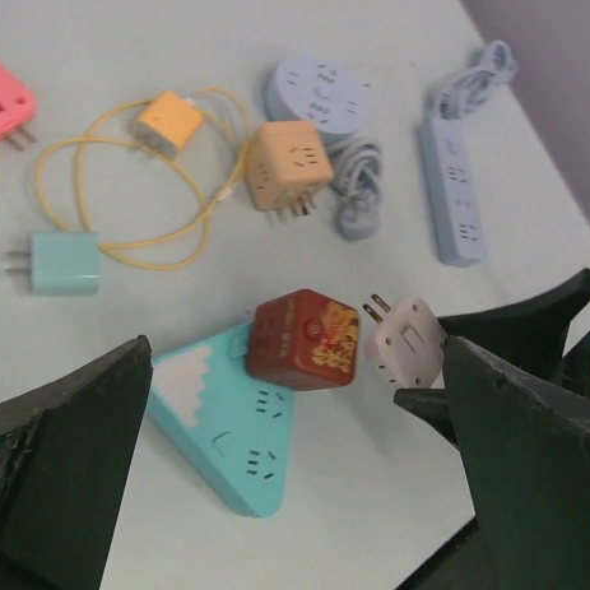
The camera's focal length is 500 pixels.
Does the red cube at (x=303, y=344) have to move farther from or closer to the camera to get to the round blue socket hub?
(1) closer
(2) farther
Answer: 2
Would the white plug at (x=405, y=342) be close enough for the gripper fingertips to reach if they can move at most 0.5 metres in a straight line?
(1) Yes
(2) No
Answer: 1
Starting at the pale blue power strip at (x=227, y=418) in the picture, would you move down or up to reach the round blue socket hub?
(1) up
(2) down
Answer: 1
In the picture, is the round blue socket hub further left or further right than the white plug?
(1) right
(2) left
Answer: 2
To get the red cube at (x=303, y=344) over to the white plug, would it have to go right or left in the image?
(1) left
(2) right
Answer: 2
In this wrist camera shot, should the pale blue power strip be moved to the right or to the left to line up with the gripper?
(1) left
(2) right
Answer: 2
After a forward step of 0.033 metres, would the gripper's fingertips sit beyond the pale blue power strip?
(1) No
(2) Yes
Answer: 1
